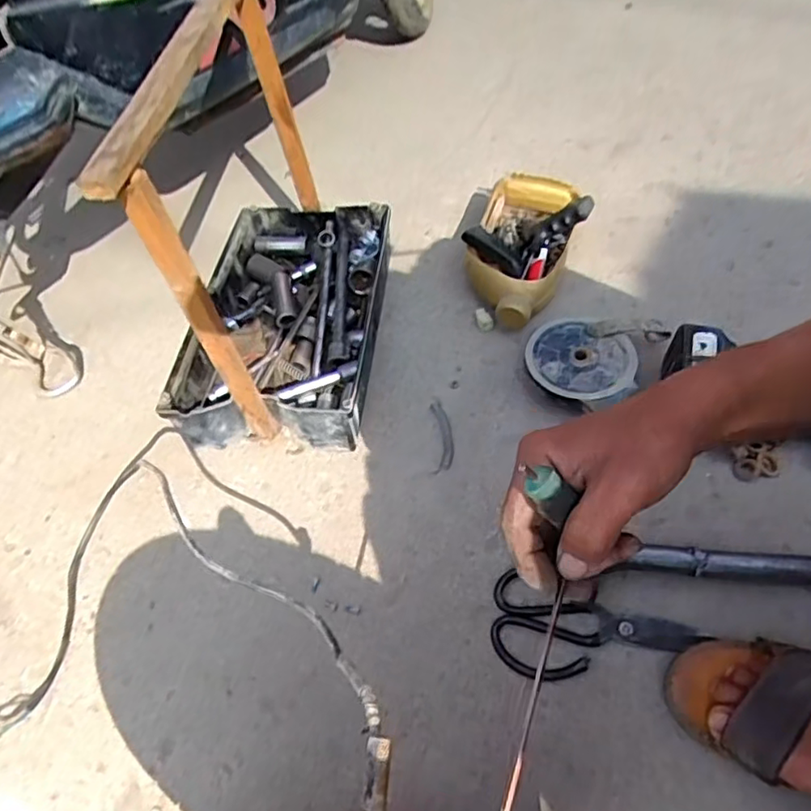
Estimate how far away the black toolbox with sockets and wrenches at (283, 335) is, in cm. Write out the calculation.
Edge pixels: (346, 206), (346, 450)
Physical size ~ 31.5 cm
Size in pixels = 450 - 206 = 244 px
Focal length ~ 600 px
Depth = focal length * physical size / size in pixels = 600 * 31.5 / 244 = 77.5 cm
